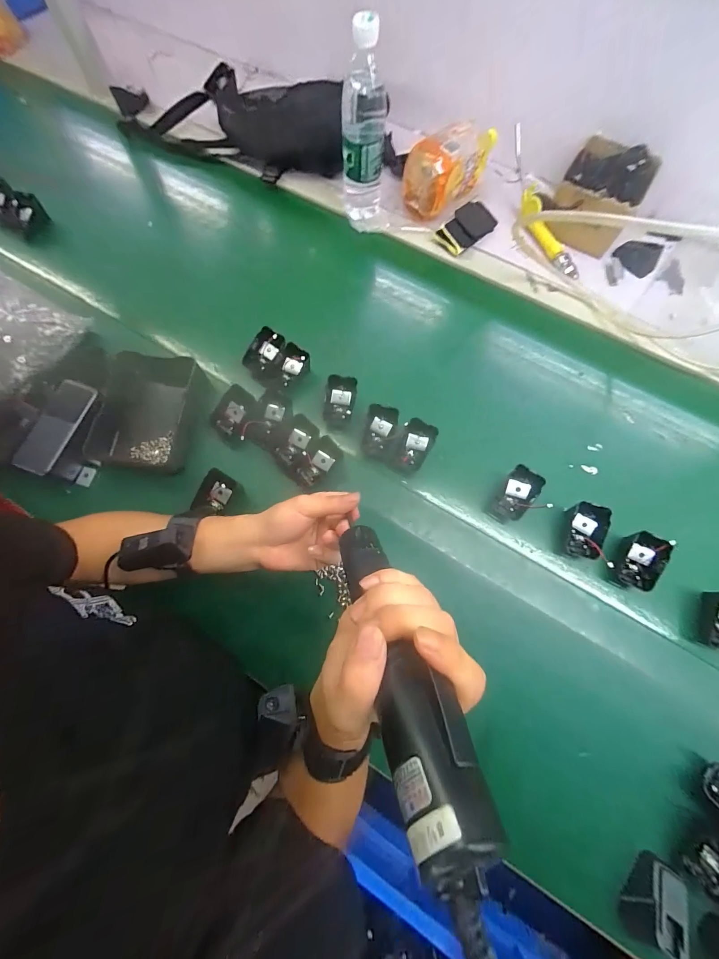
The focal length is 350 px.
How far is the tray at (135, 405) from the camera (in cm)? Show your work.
Edge pixels: (143, 354), (143, 470)
Physical span ~ 16.2 cm
Span in pixels = 470 - 354 = 116 px
Distance from the camera = focal length * physical span / span in pixels = 350 * 16.2 / 116 = 48.9 cm
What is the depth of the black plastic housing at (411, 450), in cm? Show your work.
Edge pixels: (424, 421), (399, 472)
Physical span ~ 7.9 cm
Span in pixels = sqrt((424 - 399)**2 + (472 - 421)**2) = 57 px
Distance from the camera = focal length * physical span / span in pixels = 350 * 7.9 / 57 = 48.5 cm
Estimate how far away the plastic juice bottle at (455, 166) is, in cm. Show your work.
Edge pixels: (402, 201), (496, 131)
Physical span ~ 20.3 cm
Span in pixels = sqrt((496 - 402)**2 + (201 - 131)**2) = 117 px
Distance from the camera = focal length * physical span / span in pixels = 350 * 20.3 / 117 = 60.7 cm
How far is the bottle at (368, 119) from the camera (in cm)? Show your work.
Edge pixels: (365, 9), (363, 225)
Physical span ~ 33.1 cm
Span in pixels = sqrt((365 - 363)**2 + (225 - 9)**2) = 216 px
Distance from the camera = focal length * physical span / span in pixels = 350 * 33.1 / 216 = 53.6 cm
